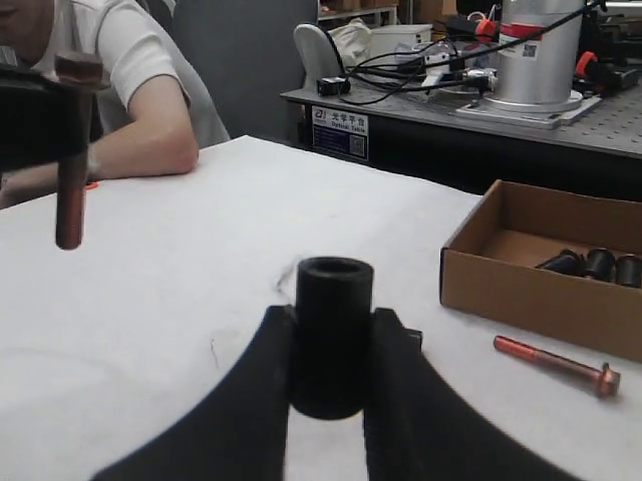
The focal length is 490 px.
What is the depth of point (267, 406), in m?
0.072
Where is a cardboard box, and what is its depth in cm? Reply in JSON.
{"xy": [532, 302], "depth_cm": 32.4}
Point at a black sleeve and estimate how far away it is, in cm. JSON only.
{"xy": [332, 302], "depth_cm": 9.9}
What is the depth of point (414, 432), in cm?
6.6
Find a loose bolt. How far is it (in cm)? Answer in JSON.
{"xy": [557, 364], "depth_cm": 29.5}
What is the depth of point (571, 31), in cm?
56.3
